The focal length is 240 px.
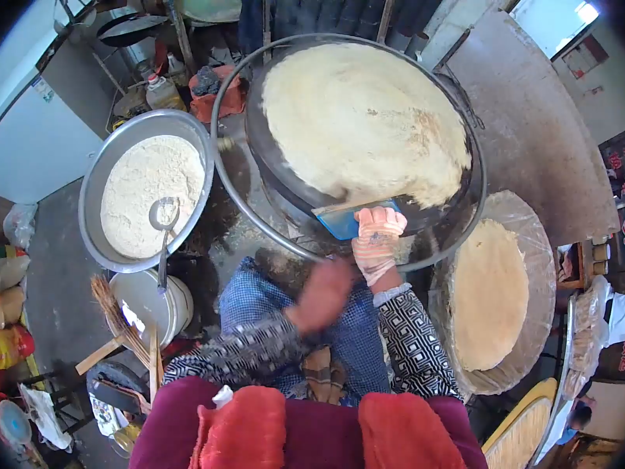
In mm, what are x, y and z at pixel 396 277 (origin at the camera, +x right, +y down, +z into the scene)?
(148, 75, 406)

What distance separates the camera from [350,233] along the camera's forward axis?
0.412 m

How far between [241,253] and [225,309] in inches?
17.42

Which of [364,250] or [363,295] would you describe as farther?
[363,295]

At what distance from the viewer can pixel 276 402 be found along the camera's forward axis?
0.200 meters

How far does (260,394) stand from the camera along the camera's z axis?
7.91 inches

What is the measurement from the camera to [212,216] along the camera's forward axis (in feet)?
3.202

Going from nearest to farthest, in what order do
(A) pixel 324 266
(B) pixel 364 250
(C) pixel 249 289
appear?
1. (B) pixel 364 250
2. (A) pixel 324 266
3. (C) pixel 249 289

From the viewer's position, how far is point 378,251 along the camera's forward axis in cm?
39.1

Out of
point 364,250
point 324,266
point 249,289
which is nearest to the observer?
point 364,250

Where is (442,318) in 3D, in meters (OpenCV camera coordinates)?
(0.379, 0.239, 0.593)

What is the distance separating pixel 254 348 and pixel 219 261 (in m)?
0.675

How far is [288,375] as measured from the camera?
430 millimetres

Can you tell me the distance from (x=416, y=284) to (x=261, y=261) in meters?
0.709

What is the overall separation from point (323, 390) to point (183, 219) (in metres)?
0.608

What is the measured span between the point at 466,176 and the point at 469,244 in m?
0.332

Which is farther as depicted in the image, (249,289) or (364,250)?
(249,289)

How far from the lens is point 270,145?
1.611 ft

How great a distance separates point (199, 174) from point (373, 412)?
31.23 inches

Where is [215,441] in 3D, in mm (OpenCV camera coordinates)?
(-77, 162, 124)

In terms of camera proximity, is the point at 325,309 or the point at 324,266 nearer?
the point at 325,309

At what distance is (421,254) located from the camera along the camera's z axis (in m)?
1.057

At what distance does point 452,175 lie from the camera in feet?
1.757
